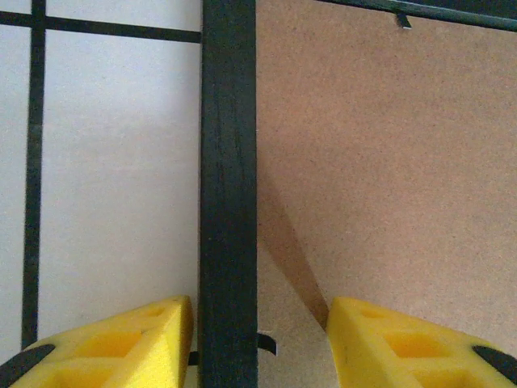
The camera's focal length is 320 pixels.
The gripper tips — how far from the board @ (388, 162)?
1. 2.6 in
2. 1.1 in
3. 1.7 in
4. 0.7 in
1

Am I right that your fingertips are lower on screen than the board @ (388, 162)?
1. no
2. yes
2

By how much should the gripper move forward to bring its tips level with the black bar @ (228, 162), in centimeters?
1.7 cm.

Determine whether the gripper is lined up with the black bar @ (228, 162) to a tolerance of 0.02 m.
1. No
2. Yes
1

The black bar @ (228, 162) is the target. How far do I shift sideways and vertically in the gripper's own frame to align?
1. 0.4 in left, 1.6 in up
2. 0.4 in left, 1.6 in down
1

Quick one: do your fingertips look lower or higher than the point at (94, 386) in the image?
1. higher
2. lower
1

